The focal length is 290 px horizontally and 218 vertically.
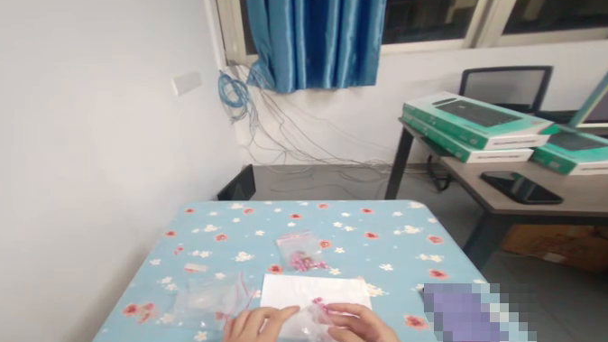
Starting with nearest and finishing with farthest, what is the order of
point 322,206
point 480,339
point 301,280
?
point 480,339 → point 301,280 → point 322,206

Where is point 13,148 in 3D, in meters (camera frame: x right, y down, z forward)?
(-0.553, -0.058, 0.479)

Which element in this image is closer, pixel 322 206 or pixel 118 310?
pixel 118 310

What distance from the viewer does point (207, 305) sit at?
0.408 m

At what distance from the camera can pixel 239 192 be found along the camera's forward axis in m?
1.459

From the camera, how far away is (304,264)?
500 millimetres

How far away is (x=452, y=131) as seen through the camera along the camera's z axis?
933mm

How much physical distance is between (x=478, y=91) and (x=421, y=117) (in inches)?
50.53

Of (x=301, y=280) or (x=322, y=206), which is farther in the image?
(x=322, y=206)

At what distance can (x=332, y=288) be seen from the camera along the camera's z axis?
1.527ft

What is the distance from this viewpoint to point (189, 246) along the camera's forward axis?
55.5 centimetres

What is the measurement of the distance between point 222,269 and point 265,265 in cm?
7.9

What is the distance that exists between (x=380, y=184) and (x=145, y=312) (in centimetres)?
185.7

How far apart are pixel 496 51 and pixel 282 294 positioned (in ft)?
7.640

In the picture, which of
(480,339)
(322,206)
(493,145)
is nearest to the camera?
(480,339)

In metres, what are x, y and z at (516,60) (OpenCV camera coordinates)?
(1.209, -0.839, 1.989)

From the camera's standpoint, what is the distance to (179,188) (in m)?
1.126

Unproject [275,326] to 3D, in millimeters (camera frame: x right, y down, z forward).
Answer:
(-30, 221, 287)

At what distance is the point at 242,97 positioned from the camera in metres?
1.945

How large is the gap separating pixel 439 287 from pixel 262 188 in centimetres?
169.2

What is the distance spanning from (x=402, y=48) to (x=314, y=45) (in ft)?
2.672

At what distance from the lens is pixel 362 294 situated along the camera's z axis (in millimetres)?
455
